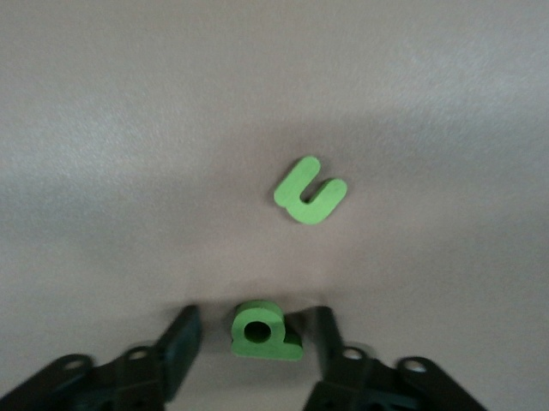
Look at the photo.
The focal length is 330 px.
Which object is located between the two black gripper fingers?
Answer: The green letter with a round hole
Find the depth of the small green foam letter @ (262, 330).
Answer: roughly 15 centimeters
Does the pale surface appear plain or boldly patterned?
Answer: Plain
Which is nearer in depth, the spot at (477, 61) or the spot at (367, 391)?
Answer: the spot at (367, 391)
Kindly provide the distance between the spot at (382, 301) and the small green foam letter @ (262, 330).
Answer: roughly 6 centimeters
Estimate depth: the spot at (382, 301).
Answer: roughly 15 centimeters
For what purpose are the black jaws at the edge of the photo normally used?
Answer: Gripping and picking up objects
